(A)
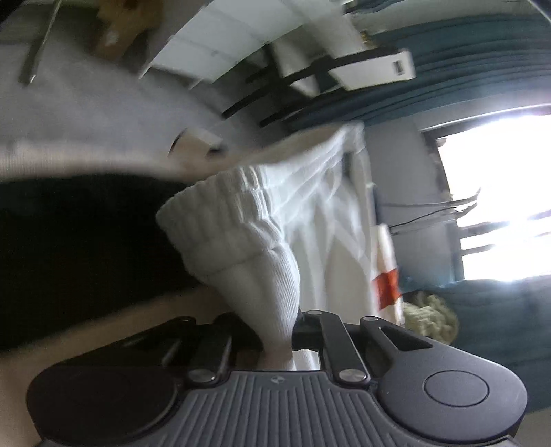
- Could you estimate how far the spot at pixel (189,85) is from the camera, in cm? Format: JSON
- {"result_cm": 103.0}
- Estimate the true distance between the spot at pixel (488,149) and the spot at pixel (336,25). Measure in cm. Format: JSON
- {"result_cm": 137.9}
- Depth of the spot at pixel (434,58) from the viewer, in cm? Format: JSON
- {"result_cm": 114.1}
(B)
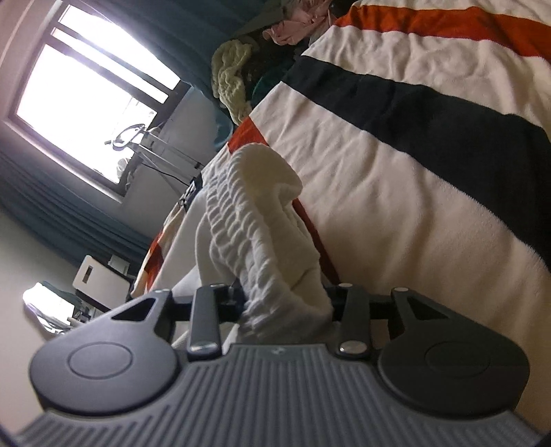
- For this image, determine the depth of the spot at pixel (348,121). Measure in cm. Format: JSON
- {"result_cm": 31.5}
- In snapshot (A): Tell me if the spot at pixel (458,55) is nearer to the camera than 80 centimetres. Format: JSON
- {"result": false}
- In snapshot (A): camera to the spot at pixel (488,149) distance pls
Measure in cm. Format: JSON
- {"result_cm": 127.3}
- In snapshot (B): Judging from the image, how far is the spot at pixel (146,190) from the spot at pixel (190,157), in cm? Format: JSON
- {"result_cm": 46.4}
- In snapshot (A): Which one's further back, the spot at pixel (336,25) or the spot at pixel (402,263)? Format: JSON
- {"result": "spot at pixel (402,263)"}
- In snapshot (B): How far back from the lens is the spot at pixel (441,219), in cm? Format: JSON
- {"result_cm": 15.2}
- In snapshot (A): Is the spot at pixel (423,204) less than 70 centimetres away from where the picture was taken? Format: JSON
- {"result": false}
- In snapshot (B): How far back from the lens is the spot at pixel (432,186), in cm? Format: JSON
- {"result_cm": 17.1}
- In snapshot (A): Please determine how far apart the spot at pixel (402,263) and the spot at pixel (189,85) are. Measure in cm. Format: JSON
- {"result_cm": 166.3}
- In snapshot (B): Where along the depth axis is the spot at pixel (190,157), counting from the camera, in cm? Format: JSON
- {"result_cm": 163.6}
